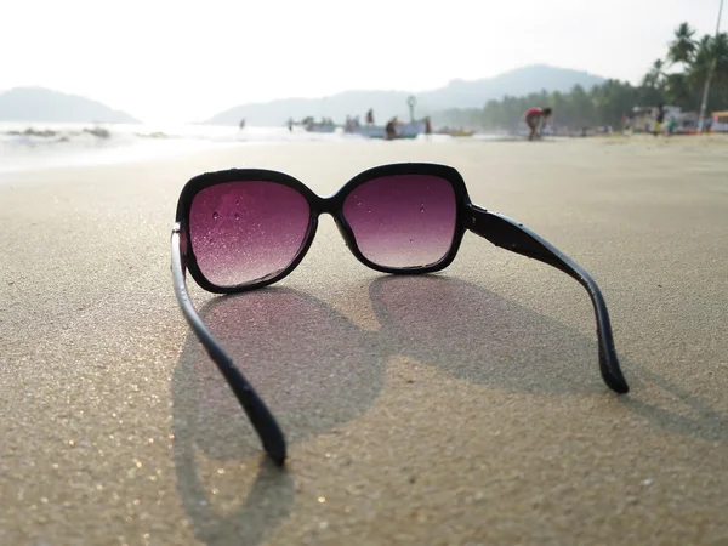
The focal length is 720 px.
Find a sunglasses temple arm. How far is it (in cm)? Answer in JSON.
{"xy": [226, 364], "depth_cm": 21.2}
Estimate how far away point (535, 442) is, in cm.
22.1
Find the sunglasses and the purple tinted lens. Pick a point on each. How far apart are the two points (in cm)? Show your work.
Sunglasses: pixel (371, 228), depth ≈ 37.7 cm
Purple tinted lens: pixel (246, 231), depth ≈ 35.0 cm
Offset across the image ≈ 6.1 cm
Depth offset = 37.7 − 35.0 = 2.7 cm
Straight-line distance = √(offset across the image² + depth offset²) = √(6.1² + 2.7²) = 6.7 cm
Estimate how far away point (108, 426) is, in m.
0.23
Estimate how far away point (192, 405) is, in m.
0.24
